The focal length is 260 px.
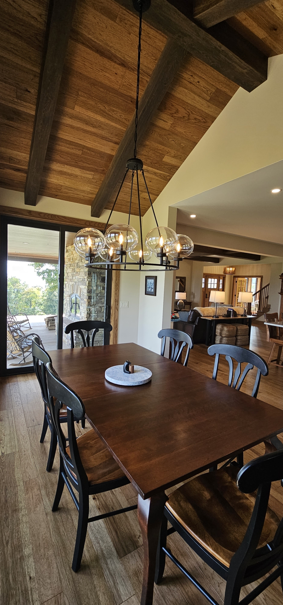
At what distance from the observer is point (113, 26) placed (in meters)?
2.30

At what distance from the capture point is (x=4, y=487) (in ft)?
6.12

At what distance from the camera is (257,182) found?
2.89m

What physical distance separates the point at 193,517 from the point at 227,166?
3170 millimetres

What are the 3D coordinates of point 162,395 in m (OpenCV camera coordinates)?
(0.14, 0.61, 1.70)

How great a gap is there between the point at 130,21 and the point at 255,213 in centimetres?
293

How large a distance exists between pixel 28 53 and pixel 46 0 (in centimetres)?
42

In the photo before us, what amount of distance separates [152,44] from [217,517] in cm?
371

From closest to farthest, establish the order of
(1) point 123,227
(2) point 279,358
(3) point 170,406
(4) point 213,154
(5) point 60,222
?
(3) point 170,406, (1) point 123,227, (4) point 213,154, (5) point 60,222, (2) point 279,358

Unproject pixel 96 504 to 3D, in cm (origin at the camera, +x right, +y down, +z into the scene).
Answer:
(-31, 140, 177)

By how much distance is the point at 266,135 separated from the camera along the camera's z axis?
8.23 feet

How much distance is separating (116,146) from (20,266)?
7.30 ft

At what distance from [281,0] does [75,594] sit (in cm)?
412

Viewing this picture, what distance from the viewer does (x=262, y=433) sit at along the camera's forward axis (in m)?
1.27

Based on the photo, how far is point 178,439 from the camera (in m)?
1.22

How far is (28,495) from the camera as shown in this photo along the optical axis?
181 cm

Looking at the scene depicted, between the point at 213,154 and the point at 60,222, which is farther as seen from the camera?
the point at 60,222

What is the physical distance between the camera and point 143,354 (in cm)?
262

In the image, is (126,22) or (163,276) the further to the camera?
(163,276)

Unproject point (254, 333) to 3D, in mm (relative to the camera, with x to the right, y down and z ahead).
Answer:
(4031, 1104, 9156)

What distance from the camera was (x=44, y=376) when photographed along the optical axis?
1652 mm

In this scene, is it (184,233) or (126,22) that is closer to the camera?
(126,22)

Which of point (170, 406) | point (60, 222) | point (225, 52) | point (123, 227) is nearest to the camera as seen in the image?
point (170, 406)
